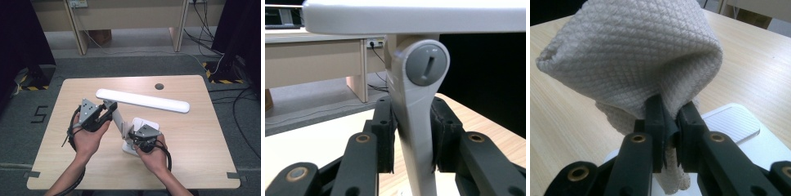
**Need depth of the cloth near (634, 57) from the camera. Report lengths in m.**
0.082 metres

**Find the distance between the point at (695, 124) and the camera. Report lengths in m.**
0.076 metres

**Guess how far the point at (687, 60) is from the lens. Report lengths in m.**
0.091 metres

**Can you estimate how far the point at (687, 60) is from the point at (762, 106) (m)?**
0.195 metres

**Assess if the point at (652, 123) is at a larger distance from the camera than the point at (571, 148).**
Nope

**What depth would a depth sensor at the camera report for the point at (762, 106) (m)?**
0.241 metres

